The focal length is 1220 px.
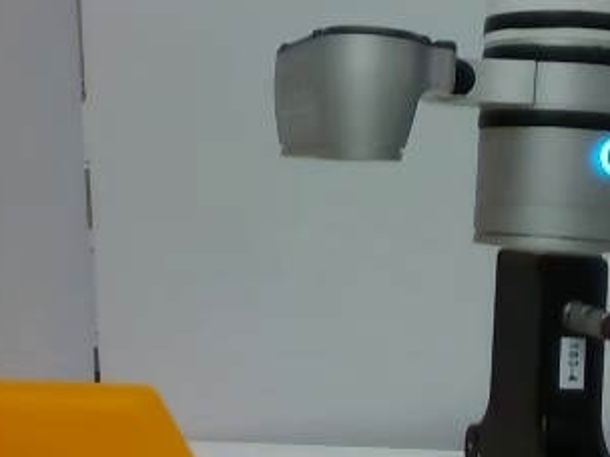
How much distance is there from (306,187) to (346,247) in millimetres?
52

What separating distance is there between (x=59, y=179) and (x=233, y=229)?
129 millimetres

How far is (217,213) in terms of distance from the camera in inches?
35.00

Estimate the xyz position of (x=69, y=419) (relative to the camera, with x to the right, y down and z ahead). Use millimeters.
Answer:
(-107, 87, 561)

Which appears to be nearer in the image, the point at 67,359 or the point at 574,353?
the point at 574,353

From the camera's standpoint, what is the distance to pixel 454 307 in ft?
2.815

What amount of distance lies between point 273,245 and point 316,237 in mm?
32

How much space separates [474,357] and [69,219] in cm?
30.6

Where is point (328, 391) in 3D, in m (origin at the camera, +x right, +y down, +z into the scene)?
(0.017, 0.118, 0.888)

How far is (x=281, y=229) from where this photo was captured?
87.9cm

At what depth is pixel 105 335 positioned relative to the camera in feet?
3.025

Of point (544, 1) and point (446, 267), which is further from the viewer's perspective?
point (446, 267)

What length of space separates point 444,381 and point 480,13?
10.22 inches

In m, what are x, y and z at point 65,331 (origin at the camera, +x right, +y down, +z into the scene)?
(-0.171, 0.074, 0.878)

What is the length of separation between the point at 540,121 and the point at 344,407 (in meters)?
0.491

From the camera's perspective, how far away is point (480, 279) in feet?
2.791

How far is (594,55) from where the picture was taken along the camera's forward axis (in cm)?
42.5

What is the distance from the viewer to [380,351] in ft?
2.870

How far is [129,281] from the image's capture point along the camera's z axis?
35.89 inches

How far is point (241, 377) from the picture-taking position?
0.902 meters

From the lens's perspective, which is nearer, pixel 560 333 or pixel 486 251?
pixel 560 333
